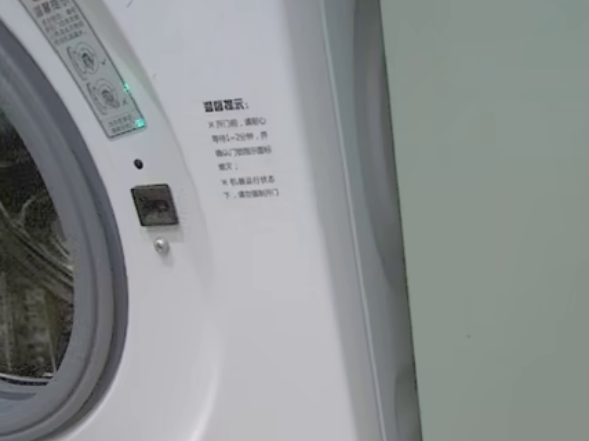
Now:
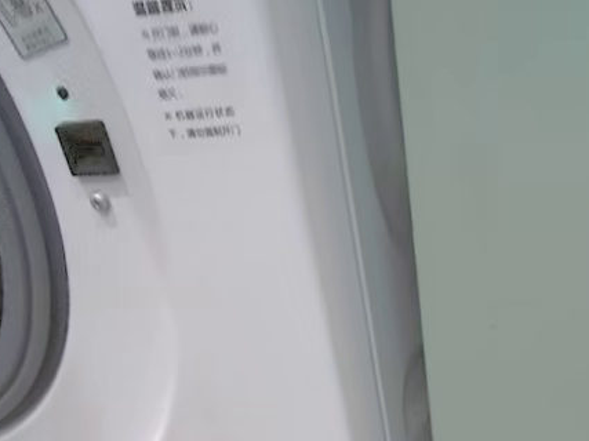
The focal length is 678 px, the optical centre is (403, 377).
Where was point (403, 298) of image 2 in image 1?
[398, 320]
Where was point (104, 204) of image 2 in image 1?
[164, 248]
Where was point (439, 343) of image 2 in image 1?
[427, 354]
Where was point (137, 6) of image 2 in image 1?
[206, 105]
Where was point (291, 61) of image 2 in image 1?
[318, 144]
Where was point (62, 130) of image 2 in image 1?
[136, 191]
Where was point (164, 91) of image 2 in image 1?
[223, 164]
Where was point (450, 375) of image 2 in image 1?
[436, 379]
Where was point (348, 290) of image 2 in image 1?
[356, 313]
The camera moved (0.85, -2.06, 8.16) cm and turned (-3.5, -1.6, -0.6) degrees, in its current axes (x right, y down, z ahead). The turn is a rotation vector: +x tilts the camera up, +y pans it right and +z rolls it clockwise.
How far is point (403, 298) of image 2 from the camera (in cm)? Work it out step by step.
Match in image 1: (398, 320)
Lens distortion: small
Without the rotation = (398, 320) rotated by (3.5, 1.6, 0.6) degrees = (418, 278)
Shift in y = 278 - 298 = -20 px
Pixels from centre = 278 - 377 = -99 px
Depth = (focal length * move down - pixels from centre * move ahead) / shift = (678 * (-2.06) - (-99) * 8.16) / (-20) = (-1396.68 - (-807.84)) / (-20) = -588.84 / (-20) = 29.4 cm
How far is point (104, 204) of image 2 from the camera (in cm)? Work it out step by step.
Match in image 1: (164, 248)
Lens distortion: small
Without the rotation = (164, 248) rotated by (3.5, 1.6, 0.6) degrees = (184, 204)
Shift in x = 184 - 104 = 80 px
Pixels from centre = 184 - 403 = -219 px
Depth = (focal length * move right - pixels from centre * move ahead) / shift = (678 * 0.85 - (-219) * 8.16) / 80 = (576.3 - (-1787.04)) / 80 = 2363.34 / 80 = 29.5 cm
